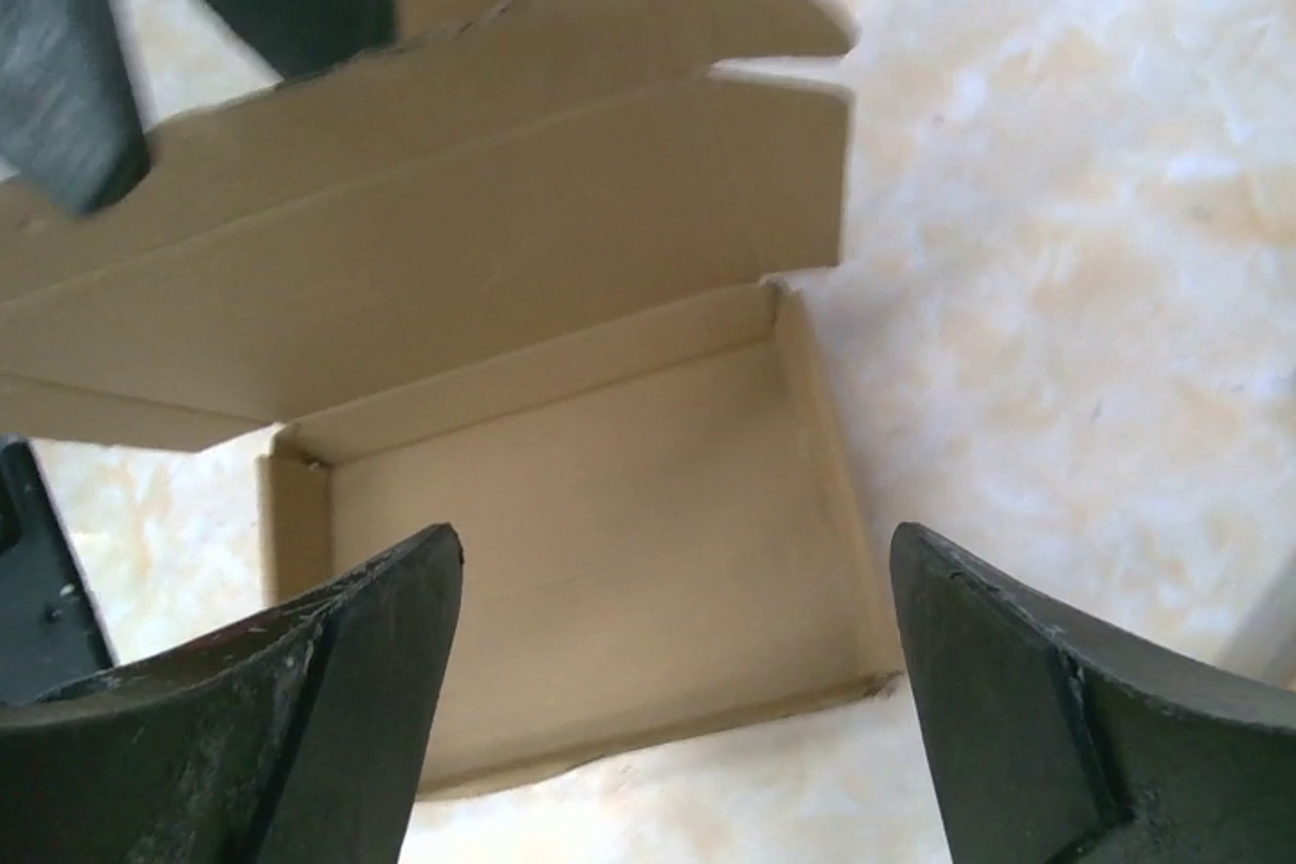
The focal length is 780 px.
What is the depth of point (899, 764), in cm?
24.9
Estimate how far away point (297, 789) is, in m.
0.086
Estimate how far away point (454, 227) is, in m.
0.176
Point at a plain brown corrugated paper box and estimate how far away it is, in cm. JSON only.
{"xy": [434, 256], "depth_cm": 18.7}
